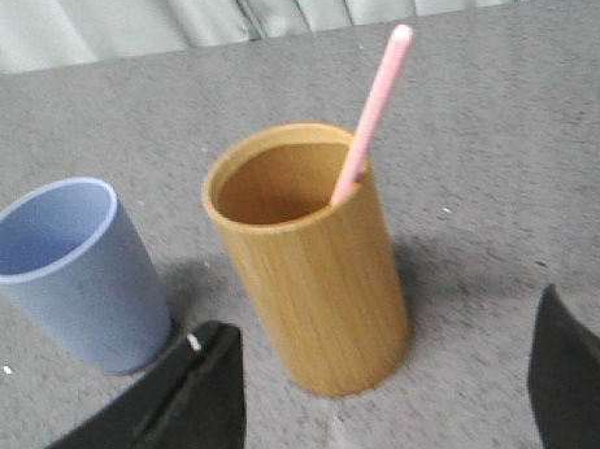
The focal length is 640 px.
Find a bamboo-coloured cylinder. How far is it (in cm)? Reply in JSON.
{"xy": [312, 261], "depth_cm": 28.8}
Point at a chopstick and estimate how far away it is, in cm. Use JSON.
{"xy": [372, 116], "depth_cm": 25.8}
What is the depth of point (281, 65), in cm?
66.5
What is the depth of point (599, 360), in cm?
9.2
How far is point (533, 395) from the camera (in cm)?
11.3
